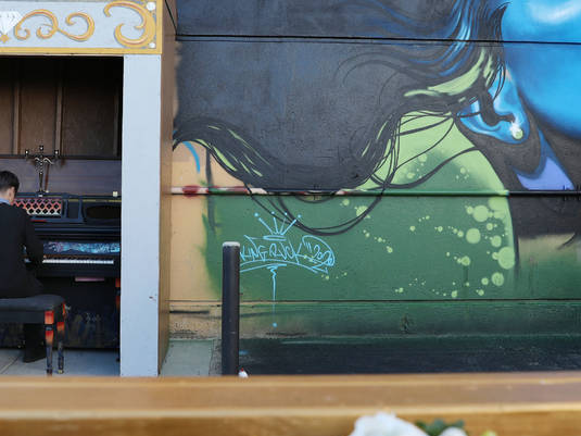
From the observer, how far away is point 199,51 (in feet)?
15.2

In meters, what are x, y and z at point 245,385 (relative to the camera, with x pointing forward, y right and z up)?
(1.09, -0.08, -0.30)

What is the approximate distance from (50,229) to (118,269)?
542mm

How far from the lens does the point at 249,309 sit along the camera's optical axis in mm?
4716

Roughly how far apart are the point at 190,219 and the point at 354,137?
57.5 inches

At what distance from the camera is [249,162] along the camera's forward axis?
4686 mm

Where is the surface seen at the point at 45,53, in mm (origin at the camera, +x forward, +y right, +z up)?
(3622, -1540, 1031)

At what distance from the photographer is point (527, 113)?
15.8 ft

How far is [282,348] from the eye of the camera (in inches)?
176

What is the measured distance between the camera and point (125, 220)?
3648 mm

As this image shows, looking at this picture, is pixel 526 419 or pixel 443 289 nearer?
pixel 526 419

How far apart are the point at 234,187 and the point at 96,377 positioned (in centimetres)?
365

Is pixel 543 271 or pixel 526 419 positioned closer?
pixel 526 419

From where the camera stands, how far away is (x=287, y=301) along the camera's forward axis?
15.6 ft

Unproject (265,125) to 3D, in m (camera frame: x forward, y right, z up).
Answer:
(4.69, -0.20, 0.74)

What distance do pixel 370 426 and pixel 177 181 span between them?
3938mm

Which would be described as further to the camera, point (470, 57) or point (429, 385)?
point (470, 57)

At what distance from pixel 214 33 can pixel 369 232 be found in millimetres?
2021

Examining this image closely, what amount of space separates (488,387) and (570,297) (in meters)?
4.33

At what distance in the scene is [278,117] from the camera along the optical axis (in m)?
4.69

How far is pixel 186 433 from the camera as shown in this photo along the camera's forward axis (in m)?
0.94
